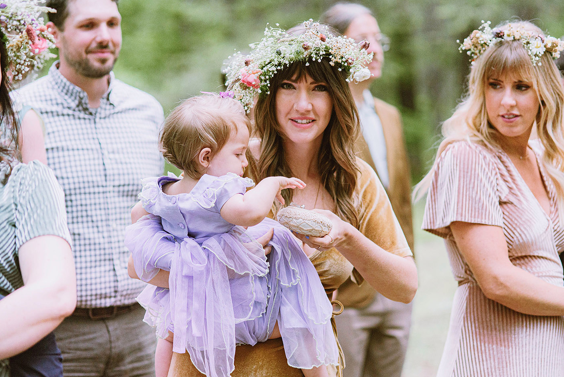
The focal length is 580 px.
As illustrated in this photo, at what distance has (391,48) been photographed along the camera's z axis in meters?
14.8

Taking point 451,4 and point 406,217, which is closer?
point 406,217

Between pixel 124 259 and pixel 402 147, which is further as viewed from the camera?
pixel 402 147

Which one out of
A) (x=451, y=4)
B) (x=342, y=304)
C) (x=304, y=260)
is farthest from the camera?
(x=451, y=4)

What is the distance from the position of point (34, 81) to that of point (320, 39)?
1966 millimetres

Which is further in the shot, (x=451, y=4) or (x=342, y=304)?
(x=451, y=4)

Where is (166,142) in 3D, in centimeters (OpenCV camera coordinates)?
(-40, -16, 202)

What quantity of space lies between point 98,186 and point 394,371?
7.63ft

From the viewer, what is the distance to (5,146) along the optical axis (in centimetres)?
211

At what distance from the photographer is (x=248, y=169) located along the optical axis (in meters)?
2.32

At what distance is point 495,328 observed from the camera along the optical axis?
2.45 meters

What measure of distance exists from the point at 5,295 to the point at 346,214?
4.06 feet

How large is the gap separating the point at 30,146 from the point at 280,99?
3.96 feet

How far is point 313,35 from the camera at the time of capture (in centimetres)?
220

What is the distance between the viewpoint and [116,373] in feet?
10.2

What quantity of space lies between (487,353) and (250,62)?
1551mm

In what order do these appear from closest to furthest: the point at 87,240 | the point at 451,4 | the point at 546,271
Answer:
the point at 546,271
the point at 87,240
the point at 451,4

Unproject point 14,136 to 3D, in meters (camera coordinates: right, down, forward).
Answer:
(-1.00, -0.20, 2.20)

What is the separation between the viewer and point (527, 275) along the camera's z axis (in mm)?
2355

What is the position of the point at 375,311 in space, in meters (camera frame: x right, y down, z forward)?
(0.62, 0.82, 3.85)

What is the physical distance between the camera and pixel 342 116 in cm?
227

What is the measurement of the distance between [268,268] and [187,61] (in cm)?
997

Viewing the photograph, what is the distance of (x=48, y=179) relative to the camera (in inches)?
77.5
